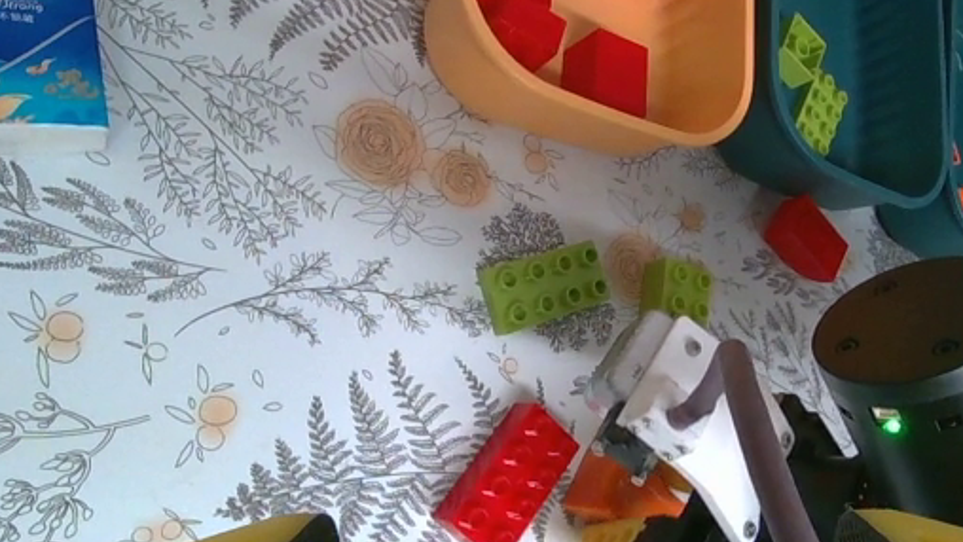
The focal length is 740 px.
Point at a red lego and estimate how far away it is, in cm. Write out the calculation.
Pixel: (493, 503)
Edges: (477, 456), (541, 503)
Size in the image = √((541 - 477)² + (503 - 456)²) = 79 px
Physical size ≈ 3.5 cm
Distance from the camera = focal length × physical size / size in the image = 740 × 3.5 / 79 = 32.8 cm
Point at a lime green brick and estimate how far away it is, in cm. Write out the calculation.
Pixel: (800, 55)
Edges: (790, 85), (811, 24)
Size in the image = √((811 - 790)² + (85 - 24)²) = 65 px
Physical size ≈ 4.1 cm
Distance from the camera = focal length × physical size / size in the image = 740 × 4.1 / 65 = 46.7 cm
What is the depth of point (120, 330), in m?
0.260
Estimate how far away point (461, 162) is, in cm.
34.7
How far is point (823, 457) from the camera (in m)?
0.277
